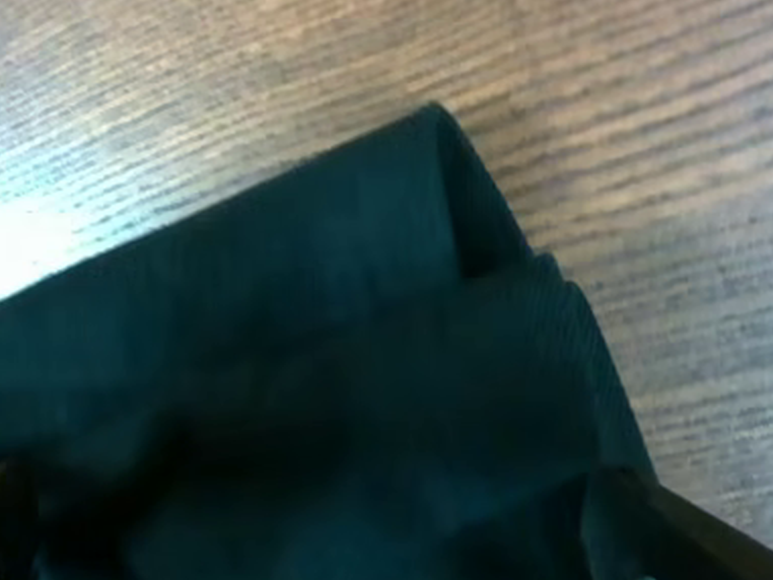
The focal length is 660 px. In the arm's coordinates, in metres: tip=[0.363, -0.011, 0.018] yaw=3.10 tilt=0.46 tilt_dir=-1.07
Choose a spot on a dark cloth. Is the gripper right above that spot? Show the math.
Dark cloth: pixel (301, 394)
Going straight down, the gripper lands at: (353, 446)
Gap right in the image ≈ -0.009 m
Gap up in the image ≈ 0.009 m
Image right, in the arm's axes = (cos(yaw), sin(yaw)) = (cos(3.10), sin(3.10)) = (-0.999, 0.042)
Image up, in the arm's axes = (-sin(yaw), cos(yaw)) = (-0.042, -0.999)
Move = gap right × image right + gap up × image up = -0.009 × (-0.999, 0.042) + 0.009 × (-0.042, -0.999) = (0.009, -0.009) m
Goal = tip + move = (0.363, -0.011) + (0.009, -0.009) = (0.372, -0.020) m
Distance to move = √(0.009² + (-0.009)²) = 0.013 m
Lined up (within 0.02 m)? 0.013 < 0.02, so yes
